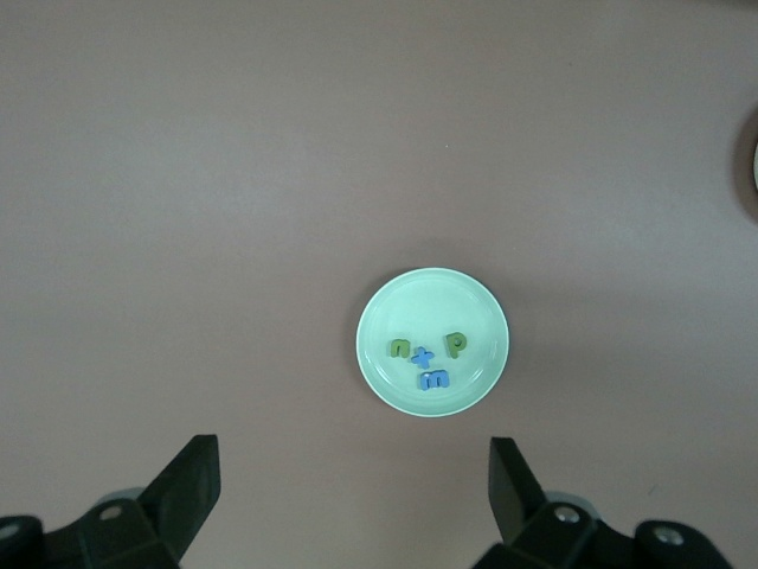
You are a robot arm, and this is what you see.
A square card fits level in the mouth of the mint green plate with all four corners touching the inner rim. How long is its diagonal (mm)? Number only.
188
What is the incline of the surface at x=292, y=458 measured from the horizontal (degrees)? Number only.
0
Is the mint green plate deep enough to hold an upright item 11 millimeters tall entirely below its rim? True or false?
True.
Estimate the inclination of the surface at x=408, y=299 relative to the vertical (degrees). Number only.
88
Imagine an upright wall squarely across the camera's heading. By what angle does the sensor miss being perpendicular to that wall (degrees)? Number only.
7
